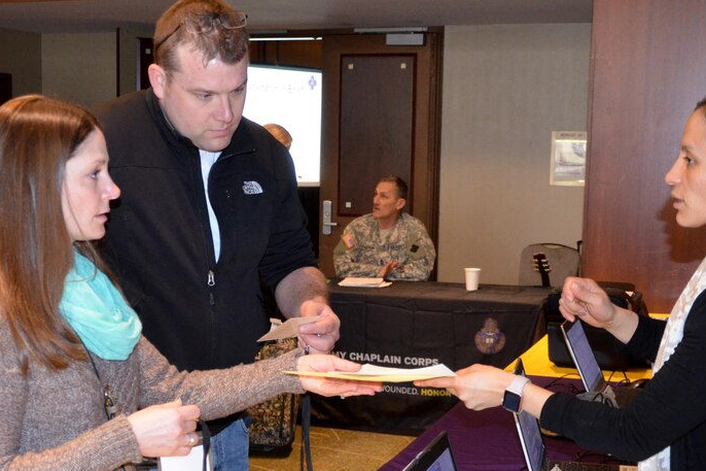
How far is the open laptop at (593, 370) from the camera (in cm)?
301.0
